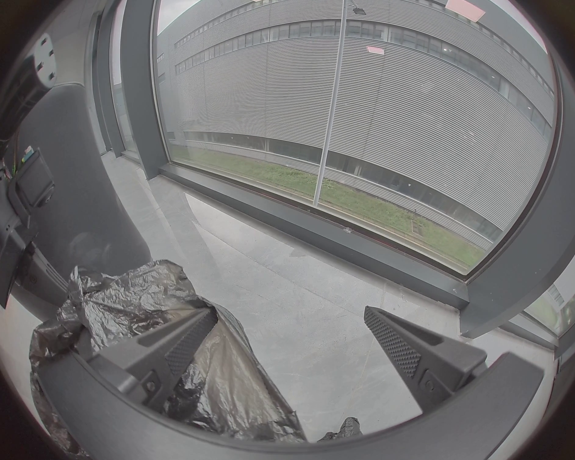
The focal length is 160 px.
Operator: Work out how far pixel (207, 116) is from the camera's viewpoint. Measure in cm. Just the number.
Robot: 44.0
Operator: Pixel (142, 230) — depth? Measure in cm. Just the number.
Robot: 41.6
Operator: In this picture, how far from the camera is pixel (179, 128)? Measure in cm. Just the number.
Robot: 53.4
Operator: So which is further, pixel (232, 310) or pixel (188, 224)?
Robot: pixel (188, 224)
Operator: From the viewpoint of this shot, is pixel (403, 195) under 20cm away?
Robot: Nope.
Operator: Pixel (188, 224) from pixel (207, 116), distance? Measure in cm. Just the number.
Robot: 37.5
Operator: Distance of pixel (310, 105) from camera < 50cm?
Robot: Yep.
